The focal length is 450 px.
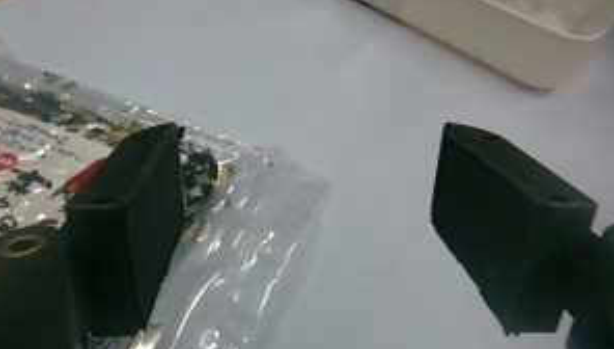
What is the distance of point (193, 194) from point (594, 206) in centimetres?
18.5

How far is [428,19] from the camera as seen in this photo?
366mm

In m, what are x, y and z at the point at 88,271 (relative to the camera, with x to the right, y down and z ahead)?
(-0.037, 0.016, 0.074)

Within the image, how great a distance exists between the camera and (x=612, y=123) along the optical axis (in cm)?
33.7

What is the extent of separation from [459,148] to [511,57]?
0.282 metres

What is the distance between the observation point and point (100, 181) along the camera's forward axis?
79mm

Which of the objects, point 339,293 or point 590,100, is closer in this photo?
point 339,293

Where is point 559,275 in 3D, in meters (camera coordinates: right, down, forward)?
(0.043, 0.017, 0.079)

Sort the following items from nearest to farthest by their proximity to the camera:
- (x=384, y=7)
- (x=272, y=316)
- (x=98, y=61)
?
(x=272, y=316) → (x=98, y=61) → (x=384, y=7)

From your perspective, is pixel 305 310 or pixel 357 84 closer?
pixel 305 310

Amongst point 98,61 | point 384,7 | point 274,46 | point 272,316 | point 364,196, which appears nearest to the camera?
point 272,316

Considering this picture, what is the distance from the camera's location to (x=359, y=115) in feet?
1.000

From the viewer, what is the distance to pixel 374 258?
0.232m

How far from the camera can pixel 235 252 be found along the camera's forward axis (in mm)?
217

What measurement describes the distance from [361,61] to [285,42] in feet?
0.200

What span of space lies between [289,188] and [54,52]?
19.6cm

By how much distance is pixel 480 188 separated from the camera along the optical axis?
0.296 ft

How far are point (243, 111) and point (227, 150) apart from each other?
43mm

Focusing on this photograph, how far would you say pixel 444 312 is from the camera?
0.218 meters

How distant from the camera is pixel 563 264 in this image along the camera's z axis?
0.256 feet

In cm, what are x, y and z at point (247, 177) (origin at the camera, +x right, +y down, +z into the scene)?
(-3.3, 0.2, 24.7)

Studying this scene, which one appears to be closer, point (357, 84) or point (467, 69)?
point (357, 84)

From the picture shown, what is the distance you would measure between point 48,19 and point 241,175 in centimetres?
21.5
